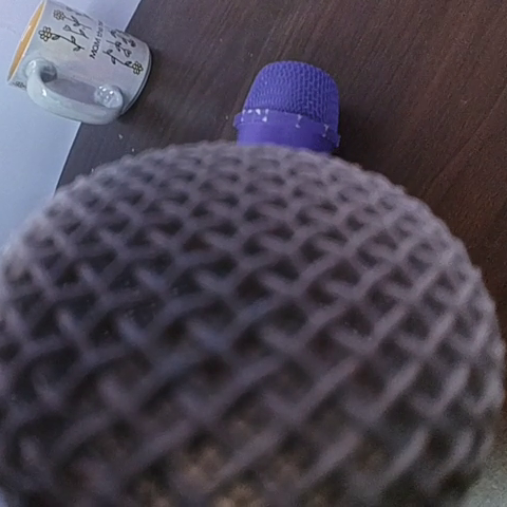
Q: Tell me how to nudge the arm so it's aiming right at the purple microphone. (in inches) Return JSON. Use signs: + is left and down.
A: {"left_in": -1.1, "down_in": -3.4}
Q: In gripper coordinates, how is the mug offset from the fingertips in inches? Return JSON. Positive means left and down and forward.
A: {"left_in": 4.7, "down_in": -4.8, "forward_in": 9.4}
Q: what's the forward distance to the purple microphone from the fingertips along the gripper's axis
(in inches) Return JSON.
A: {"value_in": 3.4}
